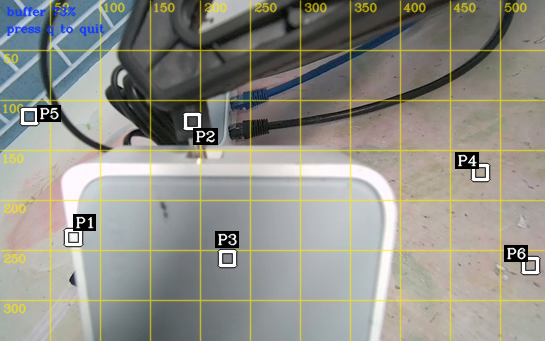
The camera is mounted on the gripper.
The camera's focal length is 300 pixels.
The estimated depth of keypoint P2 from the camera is 6.5 cm.
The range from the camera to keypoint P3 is 6.8 cm.
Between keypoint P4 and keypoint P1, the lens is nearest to keypoint P1.
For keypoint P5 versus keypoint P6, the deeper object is keypoint P5.
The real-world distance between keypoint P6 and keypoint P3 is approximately 19.0 cm.
